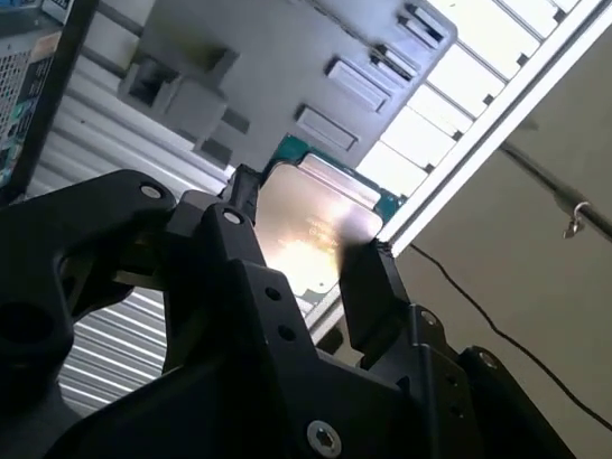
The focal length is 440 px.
What's the range from the camera to the spot at pixel (191, 420)?
=> about 2.5in
i need the depth for the spot at pixel (132, 399)
=> about 2.5in
What's the length of the vector from the spot at pixel (133, 217) to the spot at pixel (191, 420)?
=> about 1.9in
Estimate depth: the spot at pixel (133, 217).
=> about 3.7in
Roughly how far is the spot at pixel (527, 189) from the spot at pixel (132, 399) in the actual scene?
=> about 57.6in
